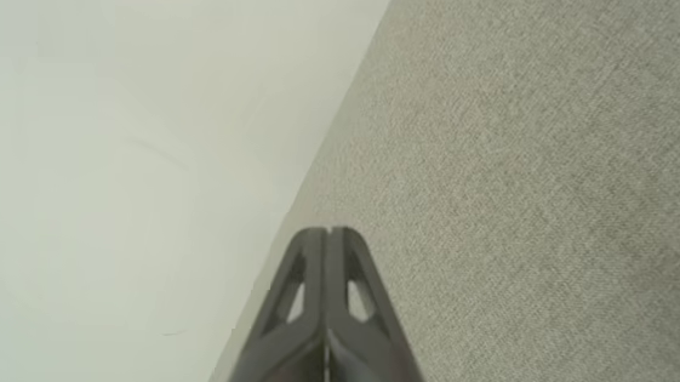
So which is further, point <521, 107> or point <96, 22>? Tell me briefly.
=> That would be point <96, 22>.
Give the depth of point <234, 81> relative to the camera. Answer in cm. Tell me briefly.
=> Approximately 60.6 centimetres.
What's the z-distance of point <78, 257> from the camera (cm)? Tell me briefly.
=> Close to 74.4 centimetres.
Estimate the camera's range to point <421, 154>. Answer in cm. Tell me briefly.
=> Depth: 28.1 centimetres.
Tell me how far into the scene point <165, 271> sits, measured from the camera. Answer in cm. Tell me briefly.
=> 76.7 centimetres.
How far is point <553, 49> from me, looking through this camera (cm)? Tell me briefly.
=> The camera is 20.9 centimetres from point <553, 49>.
